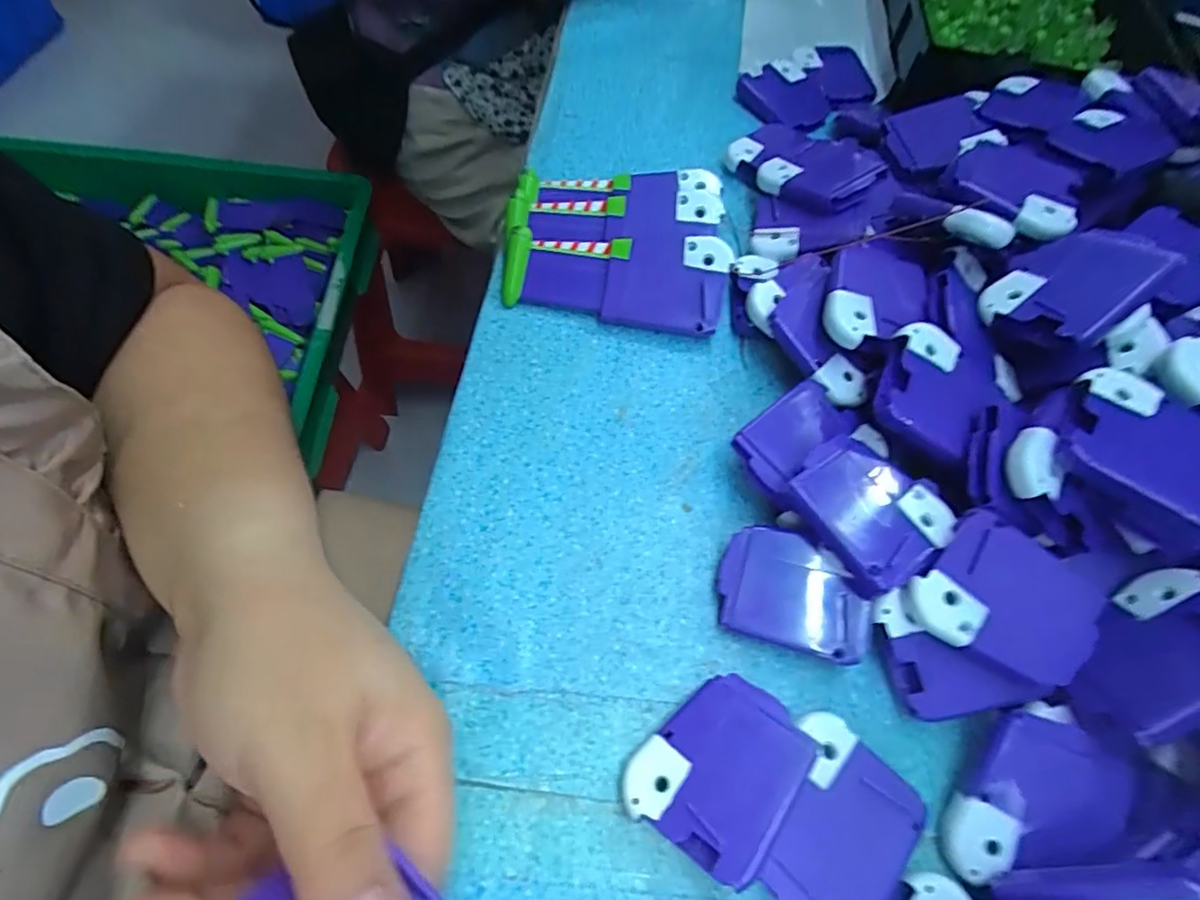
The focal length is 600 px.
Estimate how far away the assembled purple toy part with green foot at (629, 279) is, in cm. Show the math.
Endpoints: (503, 257), (725, 286)
Real size ≈ 12.2 cm
Size in pixels = √((725 - 503)² + (286 - 257)²) = 224 px
Distance from the camera = focal length × real size / size in pixels = 600 × 12.2 / 224 = 32.7 cm
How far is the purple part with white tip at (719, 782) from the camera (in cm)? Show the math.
Endpoints: (781, 703), (673, 844)
Real size ≈ 6.4 cm
Size in pixels = √((781 - 673)² + (844 - 703)²) = 178 px
Distance from the camera = focal length × real size / size in pixels = 600 × 6.4 / 178 = 21.6 cm
